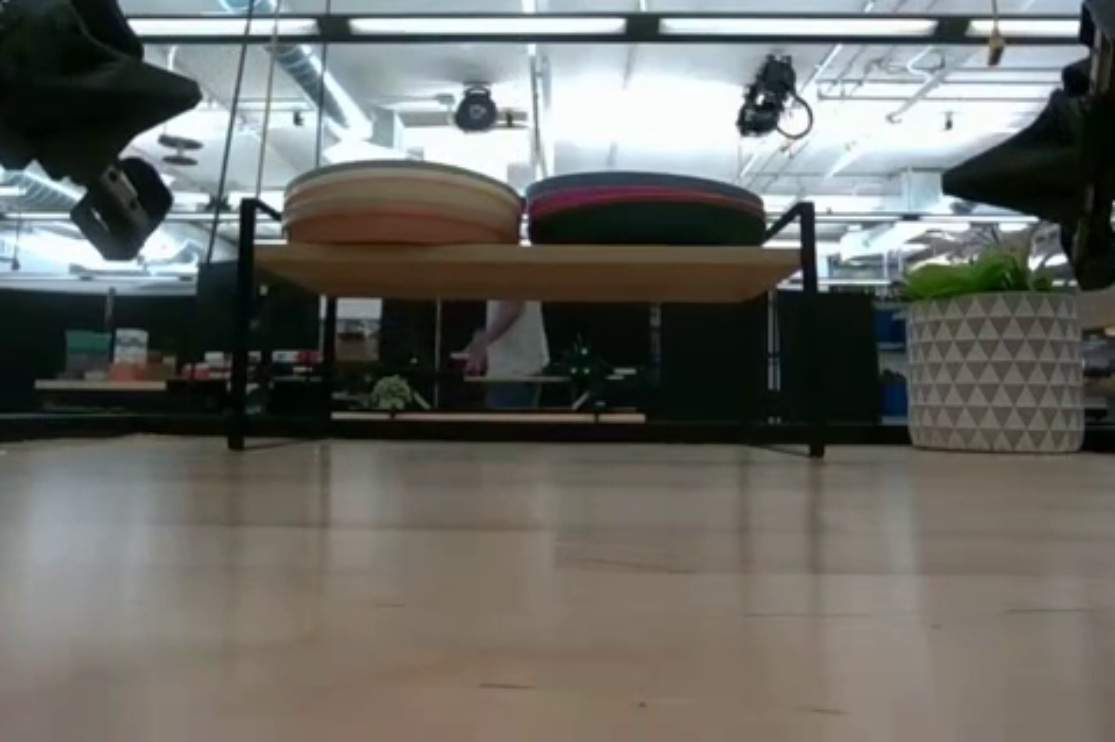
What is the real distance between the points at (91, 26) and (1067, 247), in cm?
62.3
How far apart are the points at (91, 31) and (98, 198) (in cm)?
8.9
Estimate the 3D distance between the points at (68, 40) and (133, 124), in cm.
5.0
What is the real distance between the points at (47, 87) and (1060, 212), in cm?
54.4
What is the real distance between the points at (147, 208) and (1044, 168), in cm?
52.4
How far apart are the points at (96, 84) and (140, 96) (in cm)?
1.8
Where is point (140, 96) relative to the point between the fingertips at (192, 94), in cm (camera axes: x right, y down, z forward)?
-2.0, 0.3, -0.8
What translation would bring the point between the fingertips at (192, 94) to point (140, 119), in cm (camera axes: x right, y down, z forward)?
-2.4, 1.2, 0.0
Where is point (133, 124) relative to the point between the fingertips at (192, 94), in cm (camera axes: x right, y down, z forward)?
-2.8, 1.4, 0.1
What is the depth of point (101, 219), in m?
0.420
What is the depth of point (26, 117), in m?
0.365
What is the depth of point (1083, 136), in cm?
41.9
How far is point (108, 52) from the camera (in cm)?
35.5
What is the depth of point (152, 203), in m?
0.450
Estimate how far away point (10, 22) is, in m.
0.343
